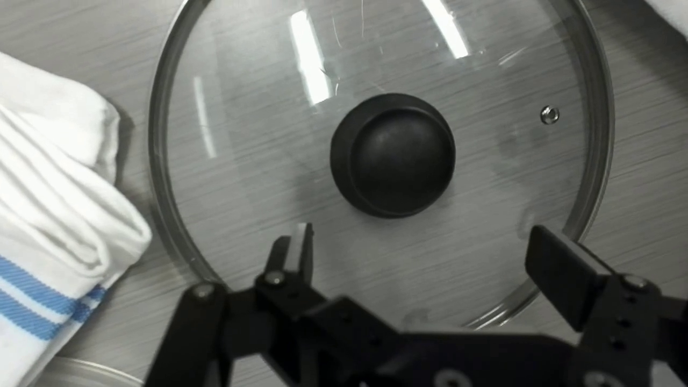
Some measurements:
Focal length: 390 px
Question: How much distance lies between the lid at x=398, y=156 and the point at x=639, y=320, point to point? Round it.
Answer: About 4 in.

Question: How far is the point at x=78, y=343 from the point at x=114, y=180? Round it.
Answer: About 4 in.

Question: I'd like to know the distance between the point at x=631, y=360 and the point at x=506, y=130. Round it.
Answer: About 6 in.

Question: Would you say the point at x=631, y=360 is behind the lid at x=398, y=156, depth-wise, from the camera's view? (Y/N)
Answer: N.

Question: How far away does the point at x=78, y=343 sit from the point where this was shot? Round it.
Answer: About 9 in.

Question: the point at x=639, y=320 further from lens than the point at x=506, y=130
(Y/N)
Answer: N.

